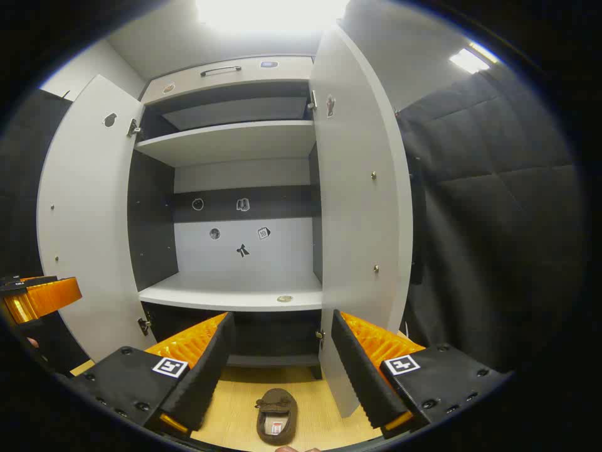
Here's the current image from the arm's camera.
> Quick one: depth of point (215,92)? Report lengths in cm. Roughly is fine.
42
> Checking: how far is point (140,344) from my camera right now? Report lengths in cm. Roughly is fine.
28
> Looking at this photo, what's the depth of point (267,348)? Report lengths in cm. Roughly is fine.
46
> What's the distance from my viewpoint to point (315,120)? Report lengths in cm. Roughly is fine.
39
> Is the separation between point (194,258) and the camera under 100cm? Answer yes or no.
yes
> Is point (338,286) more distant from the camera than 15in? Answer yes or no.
no
